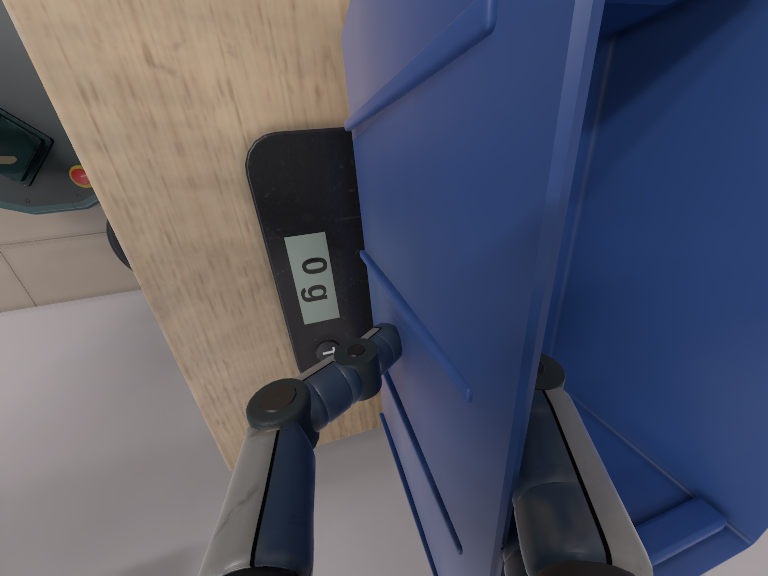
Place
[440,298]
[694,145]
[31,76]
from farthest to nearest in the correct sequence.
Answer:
[31,76] → [694,145] → [440,298]

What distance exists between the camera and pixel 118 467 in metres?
0.372

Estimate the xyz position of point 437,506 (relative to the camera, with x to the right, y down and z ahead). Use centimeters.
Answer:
(1.9, 7.6, 9.8)

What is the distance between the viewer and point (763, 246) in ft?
0.366

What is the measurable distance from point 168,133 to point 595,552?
215mm

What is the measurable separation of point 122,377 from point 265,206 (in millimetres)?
621

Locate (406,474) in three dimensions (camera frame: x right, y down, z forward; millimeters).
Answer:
(12, 100, 151)

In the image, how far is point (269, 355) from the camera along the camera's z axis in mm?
214

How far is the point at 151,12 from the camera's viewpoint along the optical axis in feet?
0.431

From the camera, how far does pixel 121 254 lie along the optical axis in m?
0.708

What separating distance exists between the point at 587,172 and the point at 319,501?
38.9cm

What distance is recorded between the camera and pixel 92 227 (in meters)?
0.882

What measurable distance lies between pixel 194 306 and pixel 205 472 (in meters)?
0.294

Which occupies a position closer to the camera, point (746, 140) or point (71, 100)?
point (746, 140)

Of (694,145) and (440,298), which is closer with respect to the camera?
(440,298)

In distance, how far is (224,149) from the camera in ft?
0.520

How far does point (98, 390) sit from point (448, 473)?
705 millimetres

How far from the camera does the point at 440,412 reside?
0.252 ft

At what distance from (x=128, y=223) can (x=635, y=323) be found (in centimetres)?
29.3

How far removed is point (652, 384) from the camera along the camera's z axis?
0.526 ft

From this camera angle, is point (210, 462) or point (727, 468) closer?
point (727, 468)

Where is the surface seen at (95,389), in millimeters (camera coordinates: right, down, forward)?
(-528, 186, 519)

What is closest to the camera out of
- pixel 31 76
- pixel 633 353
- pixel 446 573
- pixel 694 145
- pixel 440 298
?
pixel 440 298
